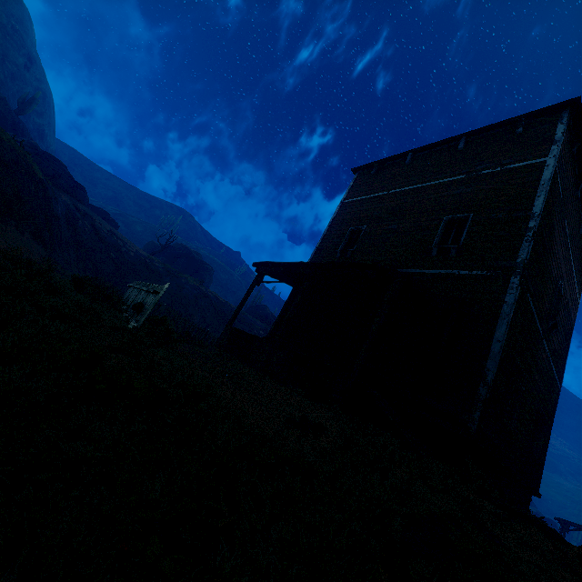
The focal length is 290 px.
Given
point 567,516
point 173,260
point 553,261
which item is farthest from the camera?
point 567,516

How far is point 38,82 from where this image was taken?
5069 cm

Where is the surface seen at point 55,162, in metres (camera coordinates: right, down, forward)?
(-22.19, -12.10, 27.36)

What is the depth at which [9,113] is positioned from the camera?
104 feet

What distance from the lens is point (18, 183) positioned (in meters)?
14.4

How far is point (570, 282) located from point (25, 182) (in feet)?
83.0

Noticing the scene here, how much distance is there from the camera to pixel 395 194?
12.1 meters

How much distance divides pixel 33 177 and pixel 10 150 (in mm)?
1494

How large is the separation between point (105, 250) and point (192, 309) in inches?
344

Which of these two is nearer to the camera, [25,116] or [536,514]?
[536,514]

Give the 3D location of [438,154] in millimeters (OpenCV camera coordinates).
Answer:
(5915, -5478, 11648)

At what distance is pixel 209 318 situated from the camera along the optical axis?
91.6ft

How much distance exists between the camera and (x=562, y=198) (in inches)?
361

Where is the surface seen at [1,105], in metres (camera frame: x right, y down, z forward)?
(-31.06, -19.84, 31.20)

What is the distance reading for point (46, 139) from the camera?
53.9 m

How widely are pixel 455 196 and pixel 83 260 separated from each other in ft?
78.7

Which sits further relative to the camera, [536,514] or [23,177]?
[536,514]

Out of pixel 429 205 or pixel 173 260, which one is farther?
pixel 173 260

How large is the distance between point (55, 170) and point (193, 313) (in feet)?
60.2

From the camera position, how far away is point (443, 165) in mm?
11062

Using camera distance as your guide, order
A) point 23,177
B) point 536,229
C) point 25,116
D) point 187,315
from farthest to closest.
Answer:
point 25,116
point 187,315
point 23,177
point 536,229

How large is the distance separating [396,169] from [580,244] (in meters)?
8.02

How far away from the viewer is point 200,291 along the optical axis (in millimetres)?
29453
